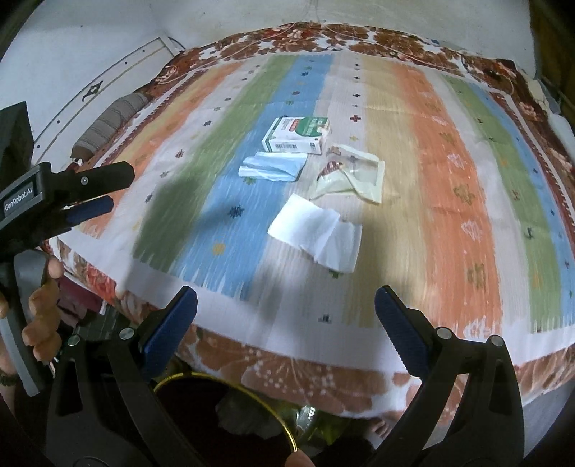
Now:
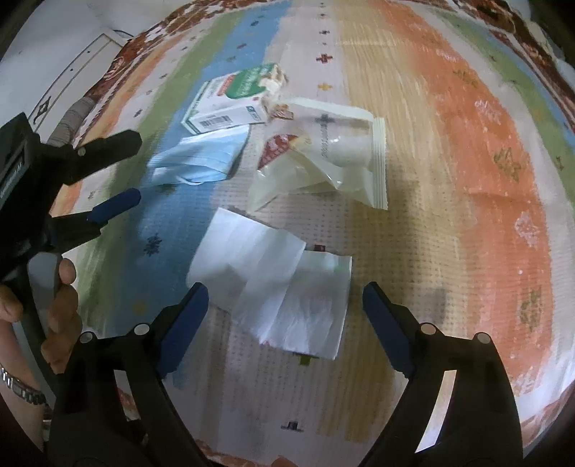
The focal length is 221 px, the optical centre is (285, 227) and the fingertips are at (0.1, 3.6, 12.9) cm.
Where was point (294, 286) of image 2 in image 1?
[333, 235]
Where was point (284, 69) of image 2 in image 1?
[329, 121]
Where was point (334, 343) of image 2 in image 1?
[352, 265]
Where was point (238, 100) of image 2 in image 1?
[304, 137]
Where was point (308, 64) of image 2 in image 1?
[344, 121]
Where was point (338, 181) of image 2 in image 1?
[359, 189]
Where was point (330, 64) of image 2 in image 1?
[359, 123]
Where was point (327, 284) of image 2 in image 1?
[349, 236]
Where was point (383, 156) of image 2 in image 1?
[381, 179]
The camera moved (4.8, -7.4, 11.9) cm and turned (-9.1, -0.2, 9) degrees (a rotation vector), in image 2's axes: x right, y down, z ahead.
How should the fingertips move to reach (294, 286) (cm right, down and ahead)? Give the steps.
Same point in image 1: (333, 235)
Lens distortion: small
With the camera's turn undone = (333, 235) rotated by (9.1, 0.2, -9) degrees = (332, 192)
Shift in y = 192 - 286 = -94 px
Pixels from centre = 192 - 227 = -35 px
Depth = (focal length * move down - pixels from centre * move ahead) / shift = (221 * (-7.4) - (-35) * 11.9) / (-94) = (-1635.4 - (-416.5)) / (-94) = -1218.9 / (-94) = 13.0 cm
Right of the camera = (x - centre x) * depth / focal length = (294 - 285) * 13.0 / 221 = 0.5 cm
Down from the camera = (y - centre y) * depth / focal length = (286 - 227) * 13.0 / 221 = 3.5 cm
From the fingertips = (right, down, depth) - fingertips = (0.5, 3.5, 13.0) - (0.1, 3.6, 12.9) = (0.4, -0.1, 0.1) cm
Would the fingertips close on that exact spot? yes
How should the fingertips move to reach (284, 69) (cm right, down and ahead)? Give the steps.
Same point in image 1: (329, 121)
Lens distortion: too large to triangulate
Depth by eye ~ 21.7 cm
Right of the camera ~ -0.1 cm
Down from the camera ~ -19.0 cm
From the fingertips = (right, down, depth) - fingertips = (-0.1, -19.0, 21.7) - (0.1, 3.6, 12.9) = (-0.2, -22.6, 8.8) cm
Would the fingertips close on that exact spot? no
